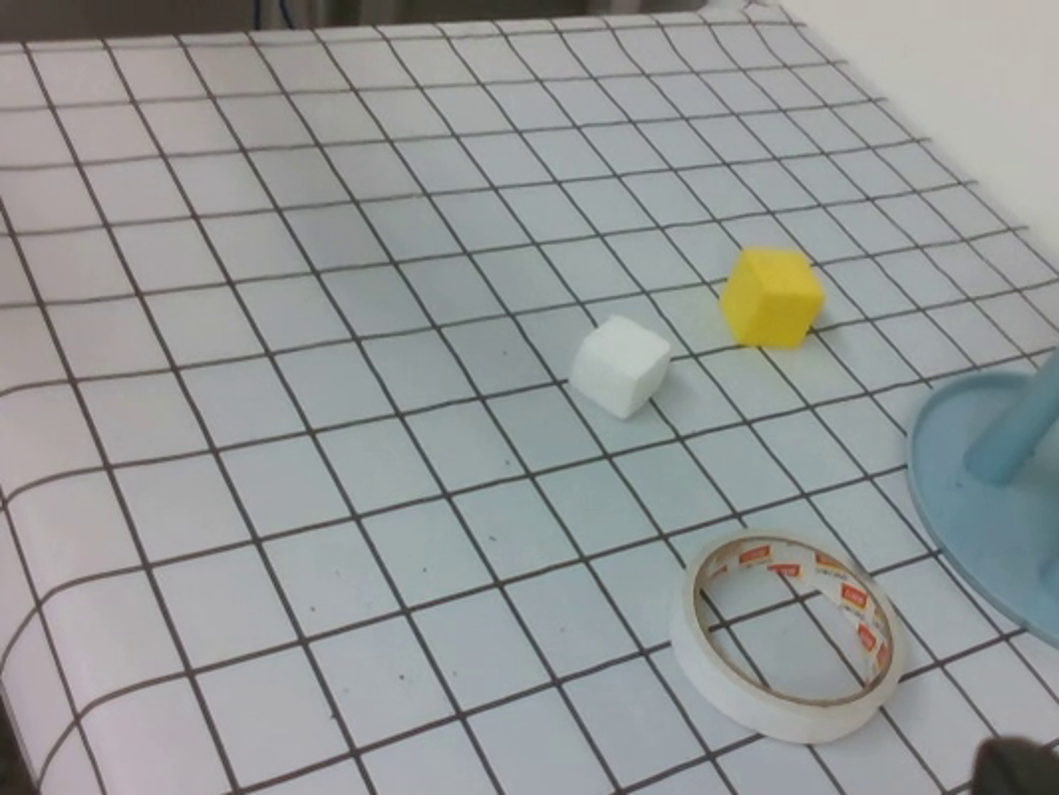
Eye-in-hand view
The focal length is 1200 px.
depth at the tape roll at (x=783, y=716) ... 42.8 cm
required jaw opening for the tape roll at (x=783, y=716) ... 8.6 cm
